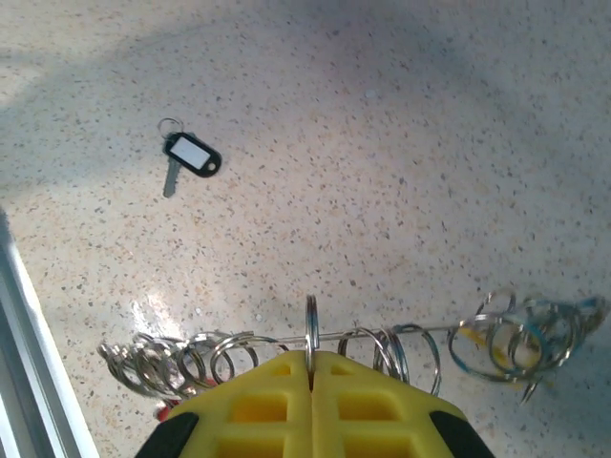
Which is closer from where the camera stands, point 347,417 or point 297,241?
point 347,417

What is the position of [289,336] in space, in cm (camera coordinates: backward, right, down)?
(-22.8, -1.0, 6.3)

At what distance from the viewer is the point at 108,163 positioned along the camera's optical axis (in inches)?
11.43

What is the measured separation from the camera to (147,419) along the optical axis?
0.747 ft

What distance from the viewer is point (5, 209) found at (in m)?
0.294

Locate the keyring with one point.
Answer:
(506,339)

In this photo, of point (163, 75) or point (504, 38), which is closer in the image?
point (504, 38)

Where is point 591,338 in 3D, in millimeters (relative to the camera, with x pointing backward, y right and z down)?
(-201, 154, 57)

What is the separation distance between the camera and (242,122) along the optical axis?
0.918ft

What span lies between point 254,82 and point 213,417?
0.272m

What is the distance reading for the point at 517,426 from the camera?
0.195m

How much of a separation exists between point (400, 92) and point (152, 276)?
21.6 centimetres

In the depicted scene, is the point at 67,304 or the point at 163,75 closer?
the point at 67,304

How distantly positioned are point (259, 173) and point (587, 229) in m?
0.208

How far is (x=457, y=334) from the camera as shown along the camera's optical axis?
0.213 m

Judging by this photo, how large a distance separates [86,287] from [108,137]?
121 millimetres

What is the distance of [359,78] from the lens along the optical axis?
0.274 m

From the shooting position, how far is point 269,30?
11.91 inches
